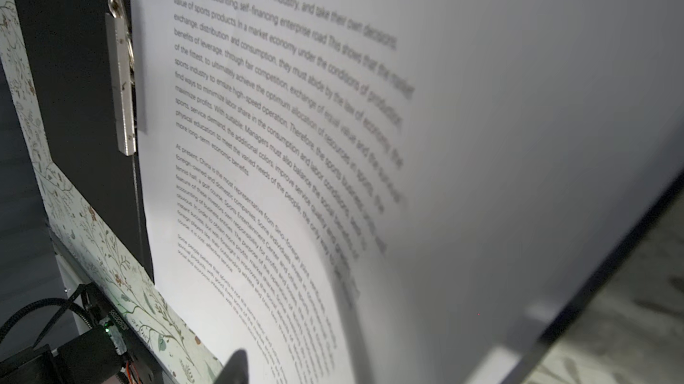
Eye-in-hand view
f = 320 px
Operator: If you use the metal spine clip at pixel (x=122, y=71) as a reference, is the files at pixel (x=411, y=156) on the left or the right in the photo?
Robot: right
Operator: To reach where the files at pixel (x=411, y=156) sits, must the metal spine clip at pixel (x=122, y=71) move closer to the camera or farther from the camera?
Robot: closer
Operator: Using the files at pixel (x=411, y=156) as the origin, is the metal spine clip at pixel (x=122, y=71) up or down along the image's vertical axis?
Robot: up
